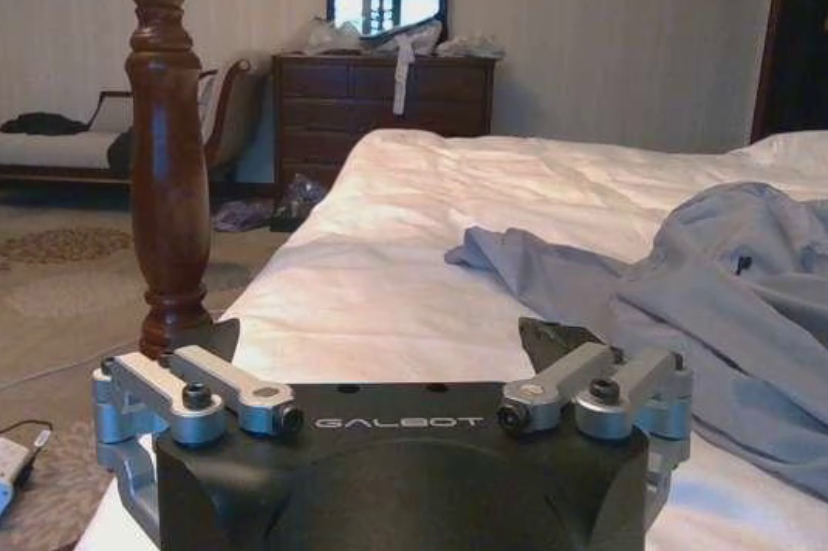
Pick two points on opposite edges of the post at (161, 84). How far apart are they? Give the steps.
Physical span ≈ 7.7 cm
Edges: (130, 86), (197, 82)
Span in the image = √((197 - 130)² + (86 - 82)²) = 67 px
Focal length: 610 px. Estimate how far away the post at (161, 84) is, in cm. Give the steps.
Distance = focal length × physical span / span in the image = 610 × 7.7 / 67 = 70.1 cm
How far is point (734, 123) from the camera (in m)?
3.55
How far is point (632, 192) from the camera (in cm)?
104.2
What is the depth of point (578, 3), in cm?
350.2
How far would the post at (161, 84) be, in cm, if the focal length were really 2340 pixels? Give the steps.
Distance = focal length × physical span / span in the image = 2340 × 7.7 / 67 = 268.9 cm
